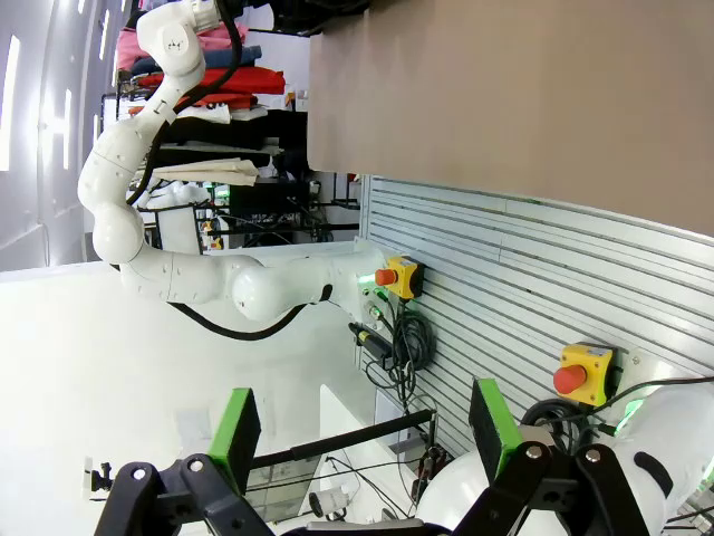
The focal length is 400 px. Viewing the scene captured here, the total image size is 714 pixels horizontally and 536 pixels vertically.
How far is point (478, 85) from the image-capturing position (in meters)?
0.525

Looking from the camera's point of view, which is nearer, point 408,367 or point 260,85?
point 408,367

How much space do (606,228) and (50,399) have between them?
154.1cm

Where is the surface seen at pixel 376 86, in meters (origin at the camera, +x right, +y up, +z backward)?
(0.039, 0.376, -0.752)

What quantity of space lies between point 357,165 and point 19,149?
3.894 meters

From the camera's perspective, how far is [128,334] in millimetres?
1153

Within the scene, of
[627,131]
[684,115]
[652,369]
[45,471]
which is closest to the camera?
[684,115]

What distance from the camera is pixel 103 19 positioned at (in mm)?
3836

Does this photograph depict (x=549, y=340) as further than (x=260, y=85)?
No

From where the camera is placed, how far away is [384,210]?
1.044 m

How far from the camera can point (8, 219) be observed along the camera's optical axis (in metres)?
2.643

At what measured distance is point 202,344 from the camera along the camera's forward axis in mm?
1292

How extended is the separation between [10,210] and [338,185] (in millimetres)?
3016

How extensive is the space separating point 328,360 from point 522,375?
1.044 m

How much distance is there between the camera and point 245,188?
3055 mm

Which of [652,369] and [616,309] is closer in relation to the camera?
[652,369]

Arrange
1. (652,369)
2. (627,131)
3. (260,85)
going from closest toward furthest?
(627,131), (652,369), (260,85)

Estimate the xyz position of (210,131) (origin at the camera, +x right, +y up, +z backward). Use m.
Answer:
(-0.724, 0.711, -1.835)

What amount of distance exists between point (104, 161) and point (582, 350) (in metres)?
0.897

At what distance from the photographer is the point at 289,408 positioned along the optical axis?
158.5 centimetres

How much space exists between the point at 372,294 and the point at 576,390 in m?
0.591

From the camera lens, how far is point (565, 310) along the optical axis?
59.2 centimetres

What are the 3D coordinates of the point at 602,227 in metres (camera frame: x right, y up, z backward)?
(0.358, 0.070, -0.515)
